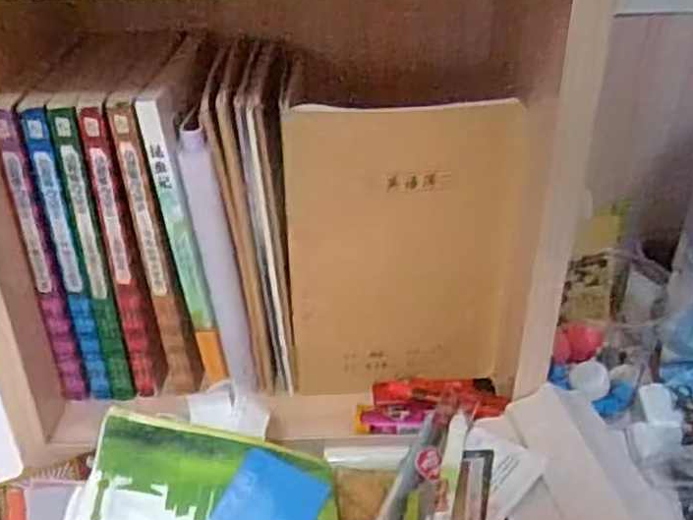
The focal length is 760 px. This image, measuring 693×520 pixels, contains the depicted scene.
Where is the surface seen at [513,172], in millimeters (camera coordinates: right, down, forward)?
(99, -52, 452)

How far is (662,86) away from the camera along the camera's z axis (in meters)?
0.57

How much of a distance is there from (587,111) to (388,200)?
127 mm

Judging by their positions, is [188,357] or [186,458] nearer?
[186,458]

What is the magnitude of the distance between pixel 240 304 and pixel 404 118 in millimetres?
157

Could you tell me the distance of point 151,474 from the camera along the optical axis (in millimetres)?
381

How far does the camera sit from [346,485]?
1.412 ft

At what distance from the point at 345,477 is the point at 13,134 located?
10.44 inches

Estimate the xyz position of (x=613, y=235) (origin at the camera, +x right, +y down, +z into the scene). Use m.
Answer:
(0.201, -0.018, 0.570)

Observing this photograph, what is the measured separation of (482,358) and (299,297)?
5.58 inches

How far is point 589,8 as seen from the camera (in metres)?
0.35

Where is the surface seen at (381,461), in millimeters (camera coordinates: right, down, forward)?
(22, 124, 459)

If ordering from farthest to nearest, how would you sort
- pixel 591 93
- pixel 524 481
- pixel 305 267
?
pixel 305 267 > pixel 524 481 > pixel 591 93

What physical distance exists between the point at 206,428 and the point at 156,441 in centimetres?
2.8

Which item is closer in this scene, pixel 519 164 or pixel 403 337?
pixel 519 164

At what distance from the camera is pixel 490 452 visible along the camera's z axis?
1.445 ft

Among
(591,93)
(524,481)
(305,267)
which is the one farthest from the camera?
(305,267)

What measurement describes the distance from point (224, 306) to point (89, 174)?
114 millimetres

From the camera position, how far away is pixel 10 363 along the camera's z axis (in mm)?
450

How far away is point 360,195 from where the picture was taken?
452 millimetres

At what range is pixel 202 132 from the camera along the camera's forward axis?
43.1cm

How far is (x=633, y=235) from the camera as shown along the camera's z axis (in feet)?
1.95

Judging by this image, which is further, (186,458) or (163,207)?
(163,207)
